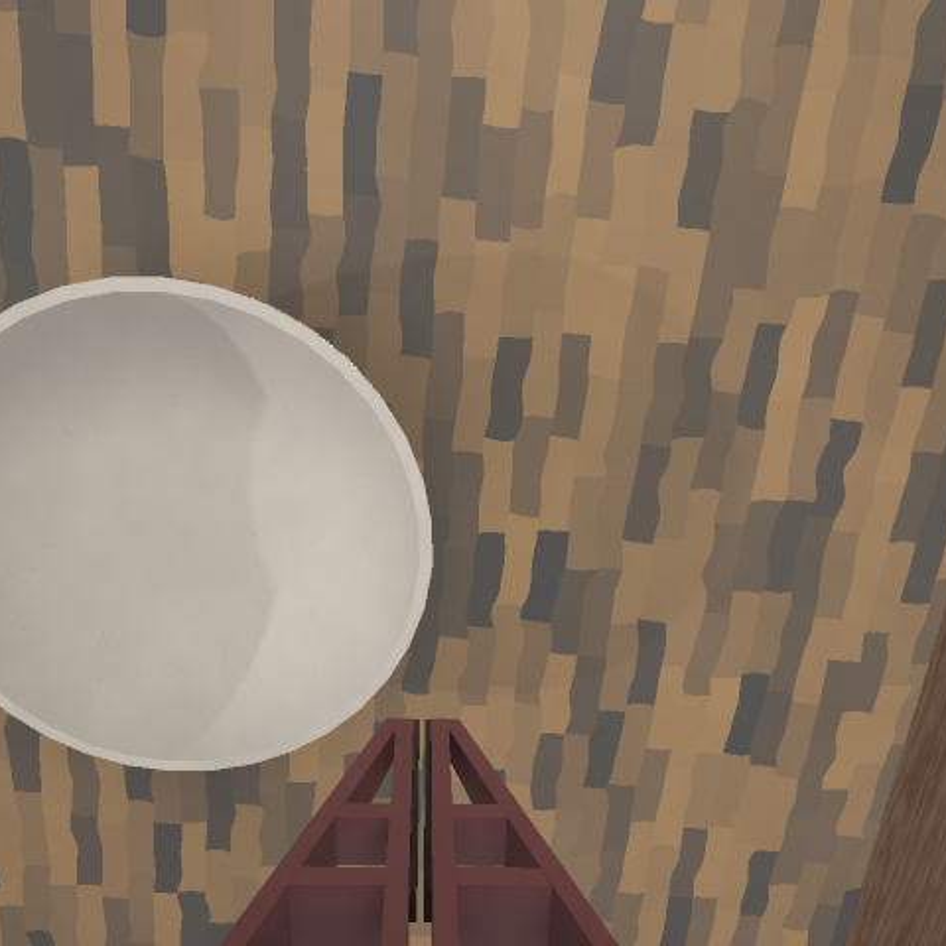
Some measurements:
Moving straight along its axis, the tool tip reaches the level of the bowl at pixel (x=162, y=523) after ten centimetres.
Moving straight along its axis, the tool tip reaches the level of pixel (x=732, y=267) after eleven centimetres.
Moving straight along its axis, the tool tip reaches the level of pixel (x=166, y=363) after ten centimetres.
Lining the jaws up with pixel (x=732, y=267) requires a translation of eight centimetres right and six centimetres up.
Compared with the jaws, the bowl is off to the left.
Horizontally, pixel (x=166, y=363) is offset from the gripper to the left.
